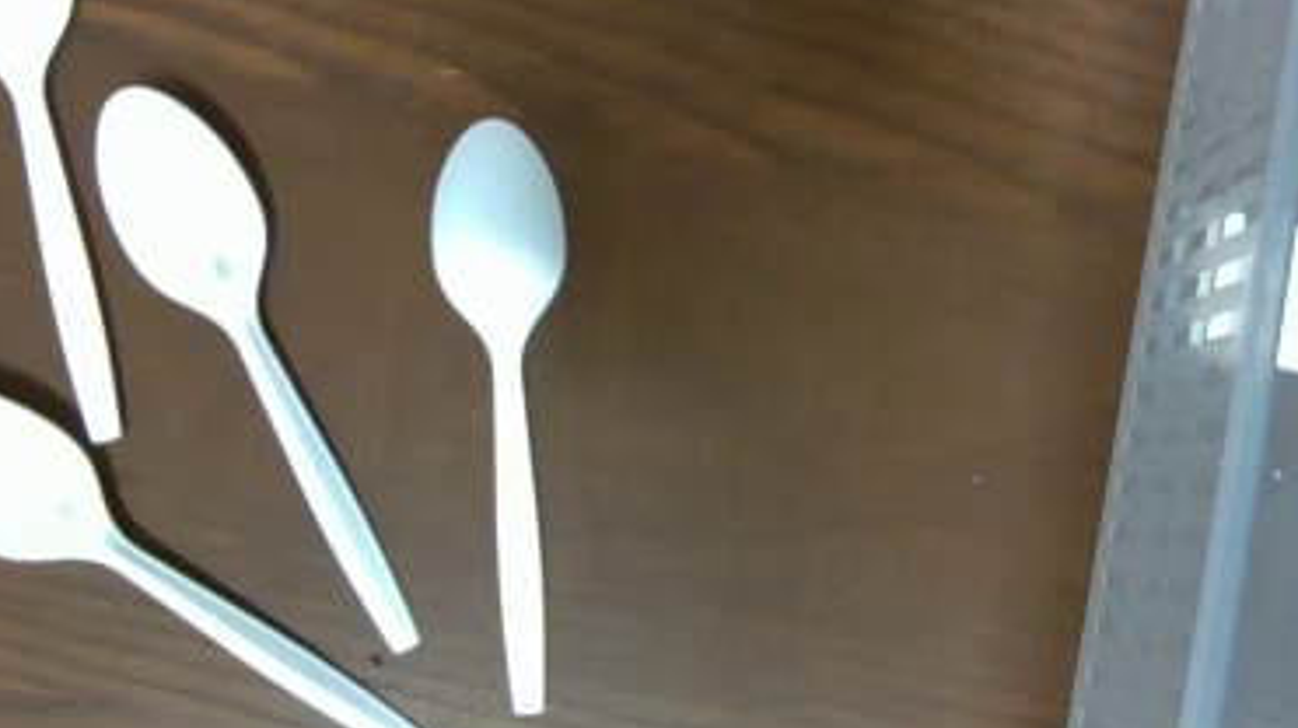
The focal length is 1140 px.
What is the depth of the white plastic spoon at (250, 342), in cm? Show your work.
True span ≈ 17.2 cm
Opposite edges: (124, 89), (404, 649)
Span in the image = √((404 - 124)² + (649 - 89)²) = 626 px
Distance = focal length · true span / span in the image = 1140 · 17.2 / 626 = 31.3 cm
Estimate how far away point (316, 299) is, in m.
0.320
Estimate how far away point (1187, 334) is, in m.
0.296
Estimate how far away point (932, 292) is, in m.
0.338
